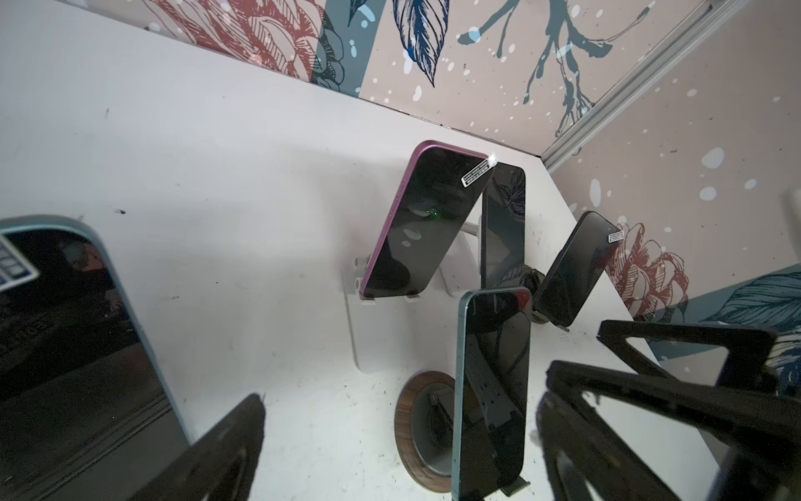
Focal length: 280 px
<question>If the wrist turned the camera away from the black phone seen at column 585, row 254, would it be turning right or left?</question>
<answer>left</answer>
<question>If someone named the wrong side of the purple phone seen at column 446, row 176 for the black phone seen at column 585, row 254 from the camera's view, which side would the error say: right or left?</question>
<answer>left</answer>
